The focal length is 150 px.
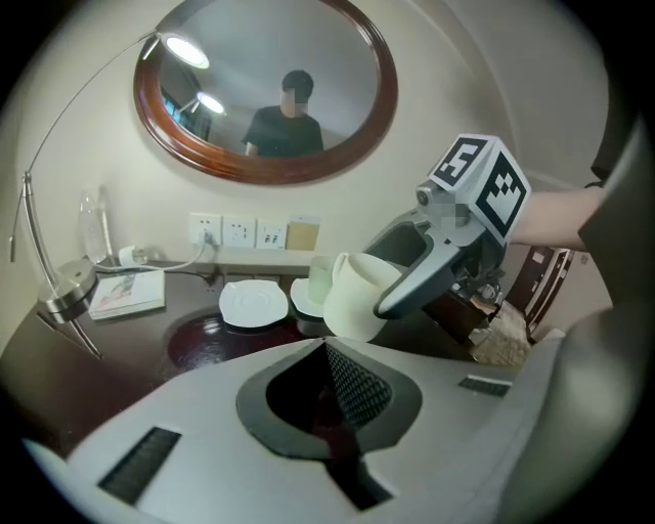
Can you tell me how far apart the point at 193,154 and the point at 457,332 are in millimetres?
1519

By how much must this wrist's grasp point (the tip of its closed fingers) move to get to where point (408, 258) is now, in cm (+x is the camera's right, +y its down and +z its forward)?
(10.9, -5.5, 8.7)

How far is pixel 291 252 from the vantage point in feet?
1.67

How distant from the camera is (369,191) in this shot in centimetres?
52.2

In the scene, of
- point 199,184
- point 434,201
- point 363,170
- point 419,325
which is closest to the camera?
point 434,201

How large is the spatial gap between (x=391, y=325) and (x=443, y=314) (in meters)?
0.91

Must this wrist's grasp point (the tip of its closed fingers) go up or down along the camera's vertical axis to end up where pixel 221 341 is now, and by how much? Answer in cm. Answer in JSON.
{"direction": "down", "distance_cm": 8.5}

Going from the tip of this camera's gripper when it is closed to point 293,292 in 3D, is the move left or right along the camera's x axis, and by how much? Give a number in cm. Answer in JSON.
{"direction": "left", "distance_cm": 8.4}

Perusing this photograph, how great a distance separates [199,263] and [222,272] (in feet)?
0.28

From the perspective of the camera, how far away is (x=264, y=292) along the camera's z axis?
0.35 metres

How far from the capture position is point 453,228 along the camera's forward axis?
110 mm

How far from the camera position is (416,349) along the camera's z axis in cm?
30.0

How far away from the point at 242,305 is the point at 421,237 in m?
0.34

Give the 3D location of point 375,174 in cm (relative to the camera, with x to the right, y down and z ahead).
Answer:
(18.3, -30.4, 49.8)

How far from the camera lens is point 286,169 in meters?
0.37

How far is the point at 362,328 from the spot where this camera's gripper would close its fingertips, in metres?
0.06

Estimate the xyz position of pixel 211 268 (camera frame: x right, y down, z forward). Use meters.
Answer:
(-0.325, 0.027, 0.391)

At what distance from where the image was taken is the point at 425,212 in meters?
0.15

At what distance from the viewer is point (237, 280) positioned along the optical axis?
41.0cm

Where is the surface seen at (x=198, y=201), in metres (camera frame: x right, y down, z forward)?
(-0.332, -0.154, 0.329)

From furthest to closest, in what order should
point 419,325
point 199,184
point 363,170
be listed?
point 363,170 → point 419,325 → point 199,184

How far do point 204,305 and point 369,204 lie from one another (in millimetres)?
587

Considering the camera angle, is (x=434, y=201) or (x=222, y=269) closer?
(x=434, y=201)

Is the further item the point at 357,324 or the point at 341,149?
the point at 341,149

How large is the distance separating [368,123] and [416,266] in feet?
1.71

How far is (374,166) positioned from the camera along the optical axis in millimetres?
482

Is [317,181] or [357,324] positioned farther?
[317,181]
